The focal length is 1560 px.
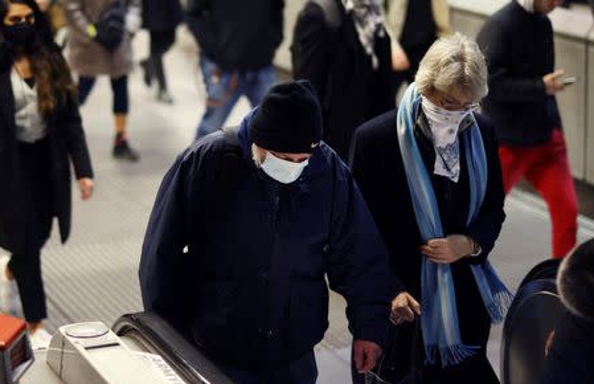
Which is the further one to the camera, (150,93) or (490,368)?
(150,93)

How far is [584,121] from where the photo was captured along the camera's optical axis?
1002 cm

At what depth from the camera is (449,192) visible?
4.85 meters

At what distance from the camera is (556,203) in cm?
765

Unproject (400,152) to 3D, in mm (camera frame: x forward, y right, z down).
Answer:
(4813, 318, -120)

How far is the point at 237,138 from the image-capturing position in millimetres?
4341

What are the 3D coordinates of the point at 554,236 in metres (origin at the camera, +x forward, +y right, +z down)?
(7.72, 1.27, 0.22)

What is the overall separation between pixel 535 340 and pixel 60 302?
11.3ft

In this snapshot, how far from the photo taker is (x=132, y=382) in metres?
3.19

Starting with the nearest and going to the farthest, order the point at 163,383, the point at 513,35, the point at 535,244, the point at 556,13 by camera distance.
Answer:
1. the point at 163,383
2. the point at 513,35
3. the point at 535,244
4. the point at 556,13

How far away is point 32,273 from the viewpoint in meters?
6.95

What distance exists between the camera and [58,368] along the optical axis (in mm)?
3539

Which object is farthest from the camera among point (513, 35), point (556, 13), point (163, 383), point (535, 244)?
point (556, 13)

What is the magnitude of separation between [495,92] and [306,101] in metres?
3.34

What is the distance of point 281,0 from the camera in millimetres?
9675

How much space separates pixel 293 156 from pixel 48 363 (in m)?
0.96

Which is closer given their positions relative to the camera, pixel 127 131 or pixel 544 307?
pixel 544 307

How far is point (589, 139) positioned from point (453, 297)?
5328 millimetres

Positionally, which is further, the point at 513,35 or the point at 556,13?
the point at 556,13

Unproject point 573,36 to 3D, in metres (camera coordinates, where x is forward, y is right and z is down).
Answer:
(10.13, 1.78, -1.00)

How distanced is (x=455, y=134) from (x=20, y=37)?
2599 millimetres

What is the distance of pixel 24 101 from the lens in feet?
22.1

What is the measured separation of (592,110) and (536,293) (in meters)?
5.12
